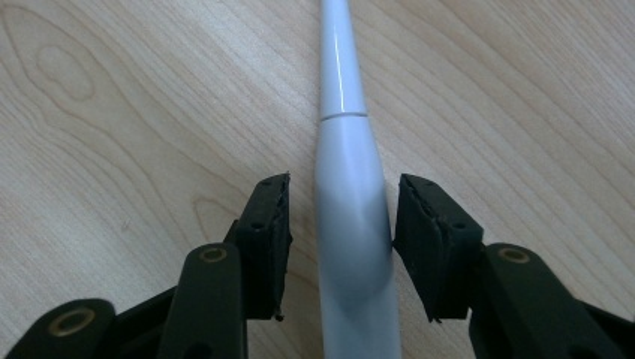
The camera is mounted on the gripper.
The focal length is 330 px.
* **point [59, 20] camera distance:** 118 mm
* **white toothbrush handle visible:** Yes
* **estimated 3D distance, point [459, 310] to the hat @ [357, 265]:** No hat in view
